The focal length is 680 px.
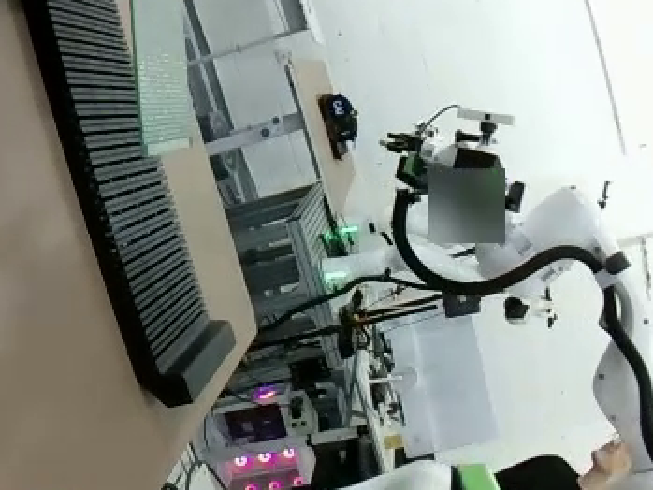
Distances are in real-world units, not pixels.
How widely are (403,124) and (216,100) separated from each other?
1.191 m

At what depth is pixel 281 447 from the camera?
9.024ft

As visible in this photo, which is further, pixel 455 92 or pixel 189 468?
pixel 455 92

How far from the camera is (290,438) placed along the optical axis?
9.021 ft

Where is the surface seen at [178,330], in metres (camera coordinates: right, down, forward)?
(-0.154, 0.088, 0.691)

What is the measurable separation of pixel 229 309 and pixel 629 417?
568 mm

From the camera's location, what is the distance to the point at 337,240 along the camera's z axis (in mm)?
2842

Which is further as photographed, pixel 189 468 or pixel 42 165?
pixel 189 468

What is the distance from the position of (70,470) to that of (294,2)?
10.980 feet

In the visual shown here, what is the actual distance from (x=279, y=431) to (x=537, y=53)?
9.336ft

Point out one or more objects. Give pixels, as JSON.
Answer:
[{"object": "held PCB", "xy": [158, 53]}]

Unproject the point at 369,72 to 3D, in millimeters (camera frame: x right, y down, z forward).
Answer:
(288, -1105, 4244)

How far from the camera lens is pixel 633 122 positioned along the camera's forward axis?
4.081 m

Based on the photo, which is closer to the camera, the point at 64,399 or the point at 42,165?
the point at 64,399

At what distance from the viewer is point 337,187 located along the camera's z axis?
2.639 meters

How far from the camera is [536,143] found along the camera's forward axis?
13.805 ft

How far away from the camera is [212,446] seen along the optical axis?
275.3 cm

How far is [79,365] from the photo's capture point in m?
0.522
